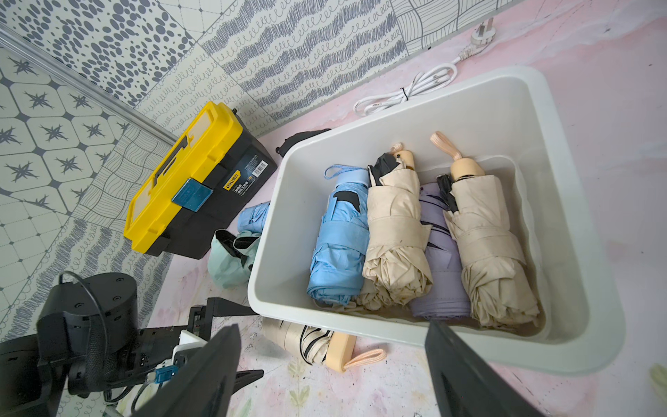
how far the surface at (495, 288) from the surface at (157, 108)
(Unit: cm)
about 94.1 centimeters
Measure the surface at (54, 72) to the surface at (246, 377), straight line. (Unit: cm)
about 88.5 centimeters
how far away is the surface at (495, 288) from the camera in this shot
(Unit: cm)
about 20.6 centimeters
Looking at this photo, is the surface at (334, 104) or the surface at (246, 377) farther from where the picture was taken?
the surface at (334, 104)
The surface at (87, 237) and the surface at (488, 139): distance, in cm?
about 91.9 centimeters
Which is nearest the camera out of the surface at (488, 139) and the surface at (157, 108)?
the surface at (488, 139)
